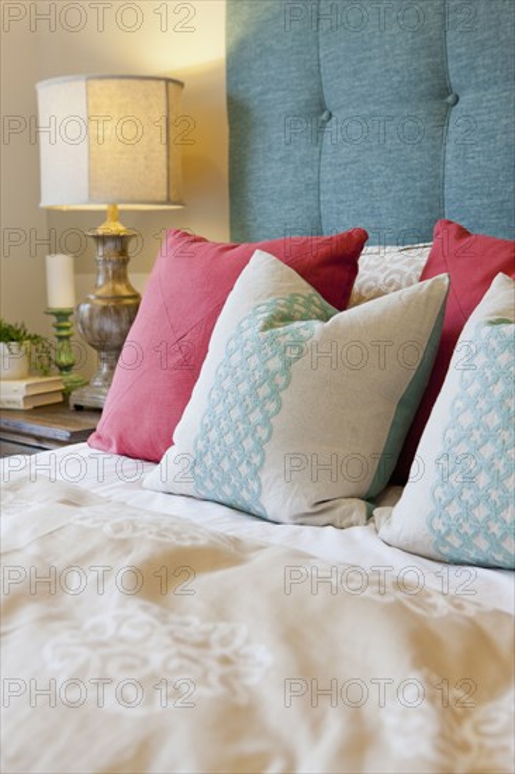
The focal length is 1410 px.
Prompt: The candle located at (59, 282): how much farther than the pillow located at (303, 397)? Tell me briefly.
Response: That's about 3.7 feet.

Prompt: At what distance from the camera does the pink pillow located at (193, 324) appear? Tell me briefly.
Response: The depth is 8.2 feet.

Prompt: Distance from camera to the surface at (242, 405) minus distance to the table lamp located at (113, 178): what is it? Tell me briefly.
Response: Just about -2.5 feet.

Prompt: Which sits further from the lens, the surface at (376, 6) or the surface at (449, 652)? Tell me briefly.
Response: That would be the surface at (376, 6).

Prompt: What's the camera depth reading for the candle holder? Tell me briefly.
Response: 11.0 feet, roughly.

